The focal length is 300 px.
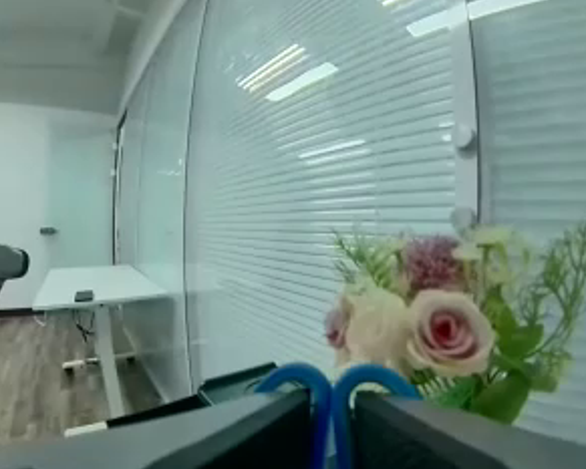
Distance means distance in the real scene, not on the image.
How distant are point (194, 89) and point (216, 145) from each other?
408mm

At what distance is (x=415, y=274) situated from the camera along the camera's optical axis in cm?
15.9

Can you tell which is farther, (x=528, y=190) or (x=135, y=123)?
(x=135, y=123)

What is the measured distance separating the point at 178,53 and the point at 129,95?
1.733 meters

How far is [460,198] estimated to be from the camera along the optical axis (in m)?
0.354

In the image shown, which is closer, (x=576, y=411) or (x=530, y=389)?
(x=530, y=389)

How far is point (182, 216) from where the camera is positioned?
49.41 inches

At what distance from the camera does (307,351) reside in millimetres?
641

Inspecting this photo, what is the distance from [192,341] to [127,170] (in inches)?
78.91

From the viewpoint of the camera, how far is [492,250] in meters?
0.144

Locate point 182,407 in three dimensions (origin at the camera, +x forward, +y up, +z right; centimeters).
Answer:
(40.5, -25.1, -16.8)

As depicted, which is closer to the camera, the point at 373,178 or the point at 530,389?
the point at 530,389

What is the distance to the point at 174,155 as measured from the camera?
1.379 metres

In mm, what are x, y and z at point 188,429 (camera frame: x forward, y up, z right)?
(76, -55, -31)

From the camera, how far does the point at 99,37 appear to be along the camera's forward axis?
3.179 metres

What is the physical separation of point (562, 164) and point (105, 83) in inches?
182.32

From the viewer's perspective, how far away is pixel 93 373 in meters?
2.014

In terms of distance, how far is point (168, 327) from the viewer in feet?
4.903

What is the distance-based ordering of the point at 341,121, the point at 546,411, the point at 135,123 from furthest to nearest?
the point at 135,123 > the point at 341,121 > the point at 546,411

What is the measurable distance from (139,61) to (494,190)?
315.1cm

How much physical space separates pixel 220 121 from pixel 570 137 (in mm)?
962

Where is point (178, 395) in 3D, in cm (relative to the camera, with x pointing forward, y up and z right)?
(147.4, -84.1, -62.5)

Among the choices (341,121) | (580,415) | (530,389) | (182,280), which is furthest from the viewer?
(182,280)
